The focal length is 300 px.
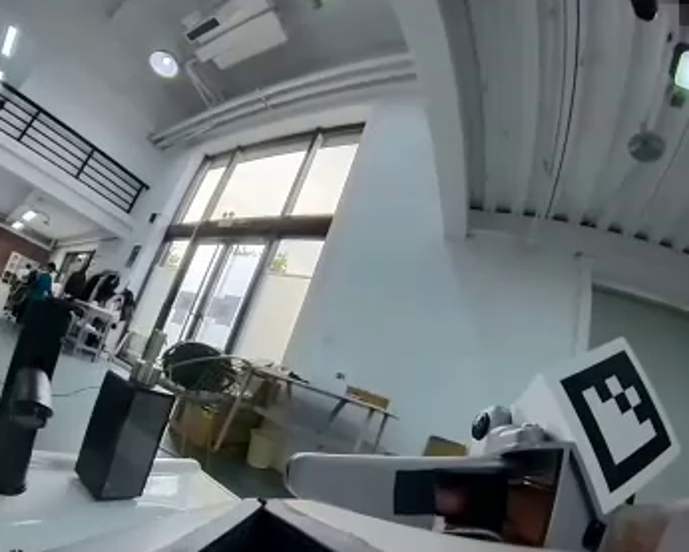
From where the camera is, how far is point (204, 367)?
1.241 metres

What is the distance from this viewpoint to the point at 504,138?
6.636 ft

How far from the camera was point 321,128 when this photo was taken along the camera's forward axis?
4.624 metres

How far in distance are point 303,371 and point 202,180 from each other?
449.3 centimetres

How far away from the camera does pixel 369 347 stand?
250.1cm

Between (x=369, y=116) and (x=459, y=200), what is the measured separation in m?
2.235

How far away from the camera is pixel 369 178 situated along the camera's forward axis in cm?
338.7

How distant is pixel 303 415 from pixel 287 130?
4.322m

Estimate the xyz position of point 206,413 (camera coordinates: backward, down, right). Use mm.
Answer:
(-1801, 947, -946)

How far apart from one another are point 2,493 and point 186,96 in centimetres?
698.2

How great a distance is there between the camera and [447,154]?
1978mm

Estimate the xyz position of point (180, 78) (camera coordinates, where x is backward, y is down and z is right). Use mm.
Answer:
(-4949, -3930, -2779)

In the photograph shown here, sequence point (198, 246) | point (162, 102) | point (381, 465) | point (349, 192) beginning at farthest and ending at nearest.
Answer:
point (162, 102), point (198, 246), point (349, 192), point (381, 465)

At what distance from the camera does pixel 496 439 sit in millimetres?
144

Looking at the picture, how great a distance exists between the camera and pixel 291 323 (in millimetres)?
3191

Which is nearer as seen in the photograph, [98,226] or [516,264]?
[516,264]

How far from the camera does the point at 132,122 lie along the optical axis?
5.094m

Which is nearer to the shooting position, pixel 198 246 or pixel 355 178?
pixel 355 178

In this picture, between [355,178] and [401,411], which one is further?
[355,178]

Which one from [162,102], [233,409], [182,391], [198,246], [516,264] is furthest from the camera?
[162,102]

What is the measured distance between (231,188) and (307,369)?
3.574 meters

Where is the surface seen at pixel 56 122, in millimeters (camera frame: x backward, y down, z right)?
(-3722, -3096, -4641)

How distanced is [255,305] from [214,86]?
4.294 metres
